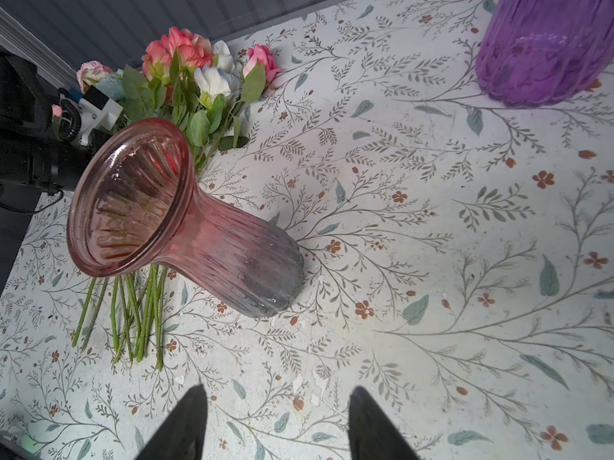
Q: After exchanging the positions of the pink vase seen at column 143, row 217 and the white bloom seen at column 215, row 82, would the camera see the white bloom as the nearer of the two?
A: Yes
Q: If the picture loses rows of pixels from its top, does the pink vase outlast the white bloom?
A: Yes
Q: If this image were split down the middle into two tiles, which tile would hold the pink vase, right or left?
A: Left
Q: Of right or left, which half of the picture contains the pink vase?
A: Left
